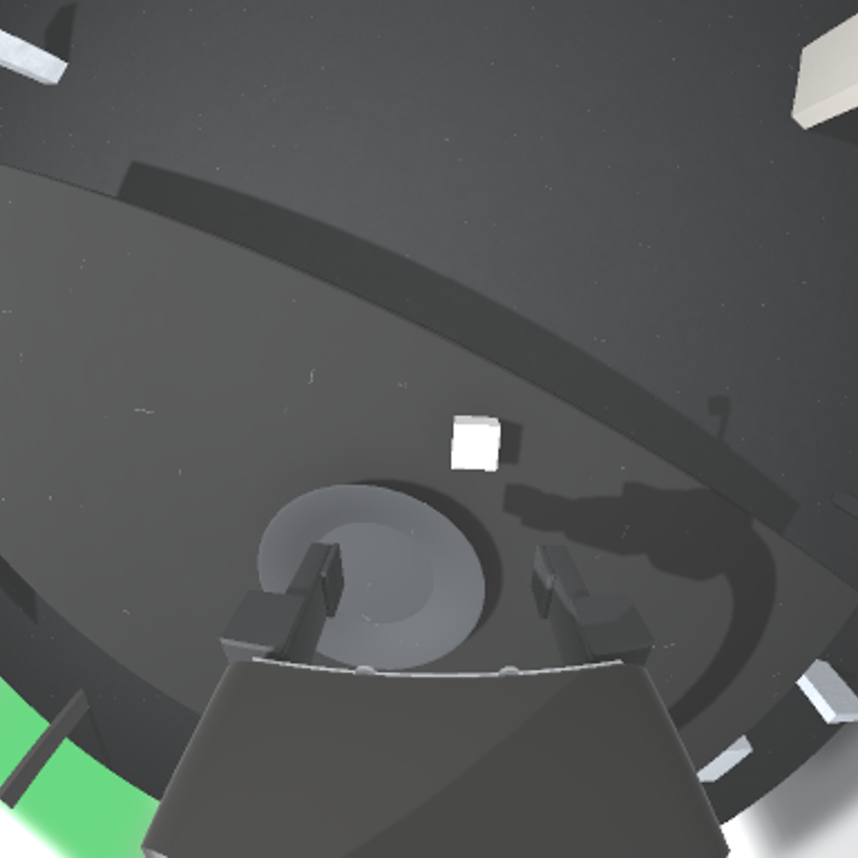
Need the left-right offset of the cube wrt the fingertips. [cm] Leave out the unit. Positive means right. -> +2.1
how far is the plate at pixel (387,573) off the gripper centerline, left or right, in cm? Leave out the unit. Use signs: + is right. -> -3.8
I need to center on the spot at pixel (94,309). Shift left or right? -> left
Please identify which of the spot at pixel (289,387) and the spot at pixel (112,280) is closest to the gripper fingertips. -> spot at pixel (289,387)
